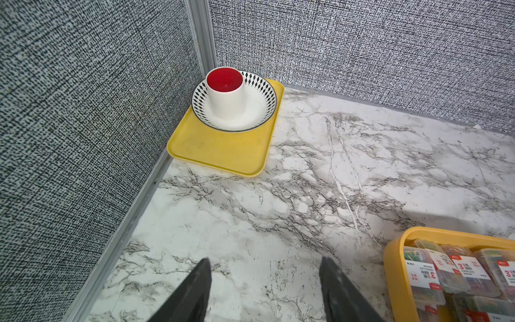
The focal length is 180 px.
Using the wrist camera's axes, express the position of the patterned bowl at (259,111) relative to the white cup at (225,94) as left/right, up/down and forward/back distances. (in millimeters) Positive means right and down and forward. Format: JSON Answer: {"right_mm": 68, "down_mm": 11, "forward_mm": 80}
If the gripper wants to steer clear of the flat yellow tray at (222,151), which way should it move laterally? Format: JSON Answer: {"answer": "right"}
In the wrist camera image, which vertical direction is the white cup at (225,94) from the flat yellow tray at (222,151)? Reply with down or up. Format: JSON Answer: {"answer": "up"}
